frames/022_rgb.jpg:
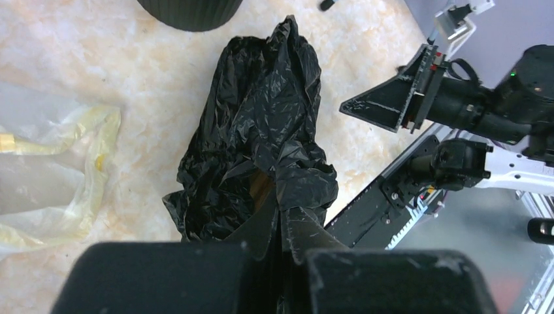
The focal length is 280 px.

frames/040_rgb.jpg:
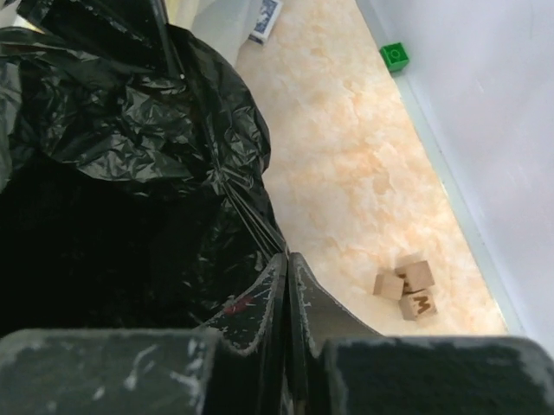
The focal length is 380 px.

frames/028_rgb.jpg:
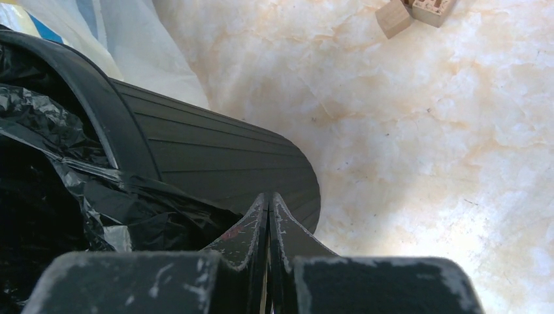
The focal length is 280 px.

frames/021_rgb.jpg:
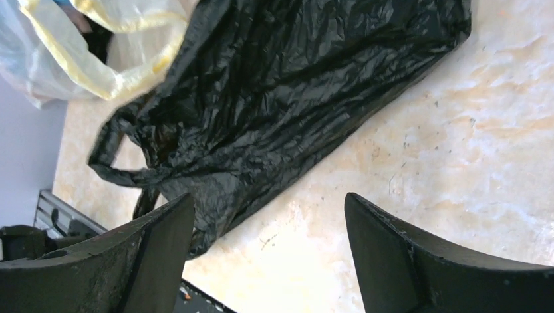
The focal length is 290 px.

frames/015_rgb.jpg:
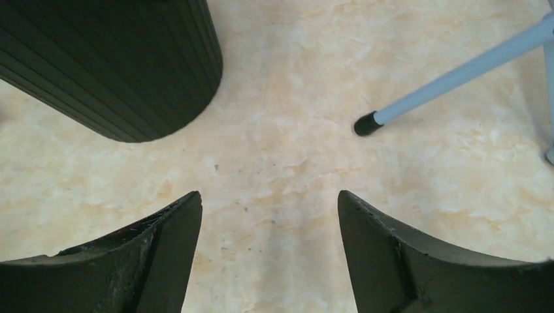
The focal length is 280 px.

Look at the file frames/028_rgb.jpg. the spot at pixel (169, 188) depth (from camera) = 0.110 m.
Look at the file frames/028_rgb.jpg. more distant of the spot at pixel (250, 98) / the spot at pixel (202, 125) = The spot at pixel (250, 98).
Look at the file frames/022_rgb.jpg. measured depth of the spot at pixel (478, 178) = 0.458 m.
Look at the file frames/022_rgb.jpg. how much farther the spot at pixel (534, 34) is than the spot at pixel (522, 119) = 0.286 m.
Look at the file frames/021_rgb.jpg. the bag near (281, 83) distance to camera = 0.265 m.
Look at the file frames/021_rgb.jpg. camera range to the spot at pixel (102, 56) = 0.573 m.
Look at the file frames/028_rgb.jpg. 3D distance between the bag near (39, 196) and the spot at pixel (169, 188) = 0.143 m.
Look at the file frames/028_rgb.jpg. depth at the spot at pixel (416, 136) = 0.299 m.
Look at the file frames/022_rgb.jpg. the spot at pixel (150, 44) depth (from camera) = 0.438 m.
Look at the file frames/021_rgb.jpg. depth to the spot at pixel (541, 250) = 0.195 m.
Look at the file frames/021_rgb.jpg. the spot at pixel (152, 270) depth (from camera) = 0.096 m.
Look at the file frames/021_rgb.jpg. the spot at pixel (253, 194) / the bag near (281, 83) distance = 0.112 m.
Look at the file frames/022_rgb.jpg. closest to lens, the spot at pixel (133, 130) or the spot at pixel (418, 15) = The spot at pixel (133, 130).
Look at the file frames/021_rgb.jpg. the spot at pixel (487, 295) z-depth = 0.051 m.
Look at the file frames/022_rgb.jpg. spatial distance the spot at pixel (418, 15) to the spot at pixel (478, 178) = 0.429 m.
